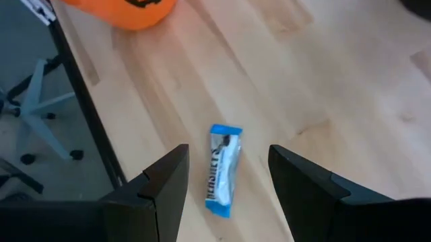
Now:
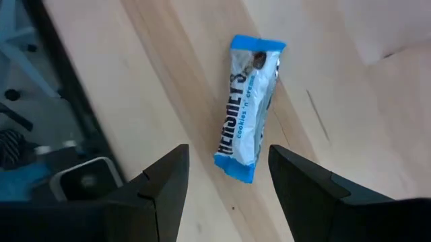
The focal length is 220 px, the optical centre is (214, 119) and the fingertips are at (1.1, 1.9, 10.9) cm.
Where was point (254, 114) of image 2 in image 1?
[225, 173]
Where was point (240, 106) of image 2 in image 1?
[217, 168]
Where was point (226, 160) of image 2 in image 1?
[212, 203]
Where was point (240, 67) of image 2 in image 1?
[216, 145]
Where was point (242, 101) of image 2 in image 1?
[218, 165]
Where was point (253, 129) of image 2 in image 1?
[226, 182]
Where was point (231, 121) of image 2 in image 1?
[212, 178]
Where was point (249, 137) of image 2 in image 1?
[224, 187]
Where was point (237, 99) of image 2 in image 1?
[215, 165]
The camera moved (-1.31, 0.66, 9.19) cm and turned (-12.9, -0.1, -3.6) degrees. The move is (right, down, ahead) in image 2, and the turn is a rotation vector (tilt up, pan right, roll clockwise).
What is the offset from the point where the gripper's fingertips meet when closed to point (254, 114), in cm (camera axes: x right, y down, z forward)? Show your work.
Match in image 1: (225, 173)
Lens distortion: small
Corrected for the turn = (225, 173) rotated by (12.9, 0.1, 3.6) degrees = (223, 123)
Shift in x = 223 - 254 = -31 px
Pixels from centre = 223 - 214 = 9 px
Depth = (focal length * move right - pixels from centre * move ahead) / shift = (220 * (-1.31) - 9 * 9.19) / (-31) = (-288.2 - 82.71) / (-31) = -370.91 / (-31) = 12.0 cm
Right of the camera = (x - centre x) * depth / focal length = (254 - 214) * 12.0 / 220 = 2.2 cm
Down from the camera = (y - centre y) * depth / focal length = (114 - 119) * 12.0 / 220 = -0.3 cm
From the fingertips = (right, down, depth) - fingertips = (2.2, -0.3, 12.0) - (1.1, 1.9, 10.9) = (1.1, -2.2, 1.1) cm
Would the fingertips close on that exact spot? no
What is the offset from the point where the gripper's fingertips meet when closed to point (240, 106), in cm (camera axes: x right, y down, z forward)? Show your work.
Match in image 1: (217, 168)
Lens distortion: small
Corrected for the turn = (217, 168) rotated by (12.9, 0.1, 3.6) degrees = (216, 118)
Shift in x = 216 - 240 = -24 px
Pixels from centre = 216 - 214 = 2 px
Depth = (focal length * move right - pixels from centre * move ahead) / shift = (220 * (-1.31) - 2 * 9.19) / (-24) = (-288.2 - 18.38) / (-24) = -306.58 / (-24) = 12.8 cm
Right of the camera = (x - centre x) * depth / focal length = (240 - 214) * 12.8 / 220 = 1.5 cm
Down from the camera = (y - centre y) * depth / focal length = (106 - 119) * 12.8 / 220 = -0.8 cm
From the fingertips = (right, down, depth) - fingertips = (1.5, -0.8, 12.8) - (1.1, 1.9, 10.9) = (0.4, -2.7, 1.9) cm
Would the fingertips close on that exact spot? no
